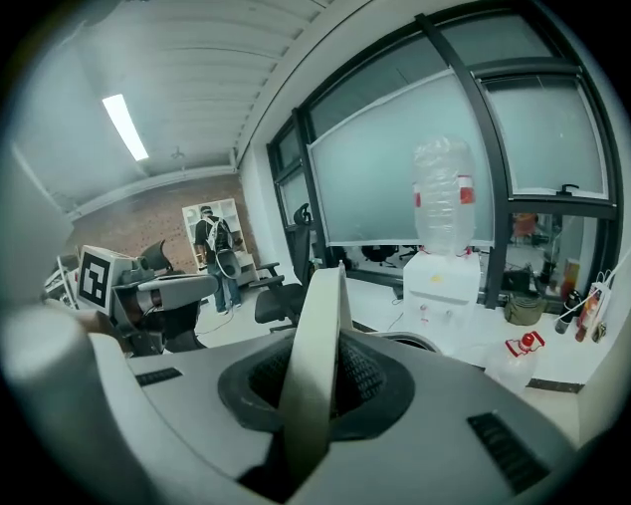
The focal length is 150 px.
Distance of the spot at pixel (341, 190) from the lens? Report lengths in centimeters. 151.4 centimeters.
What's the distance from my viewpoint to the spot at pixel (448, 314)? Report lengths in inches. 18.0 inches.
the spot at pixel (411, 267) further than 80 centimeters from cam No.
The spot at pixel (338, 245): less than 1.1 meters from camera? No.
